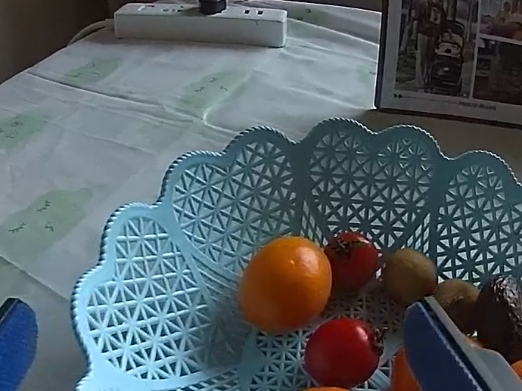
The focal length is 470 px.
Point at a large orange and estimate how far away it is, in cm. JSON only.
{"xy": [286, 284], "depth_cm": 17.7}
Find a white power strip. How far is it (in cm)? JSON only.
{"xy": [203, 23], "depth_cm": 46.7}
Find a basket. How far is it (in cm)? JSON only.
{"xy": [161, 254], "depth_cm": 18.9}
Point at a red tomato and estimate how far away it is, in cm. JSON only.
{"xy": [343, 350], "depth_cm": 15.8}
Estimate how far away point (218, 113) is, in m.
0.354
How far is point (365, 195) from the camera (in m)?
0.229
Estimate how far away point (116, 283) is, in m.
0.165
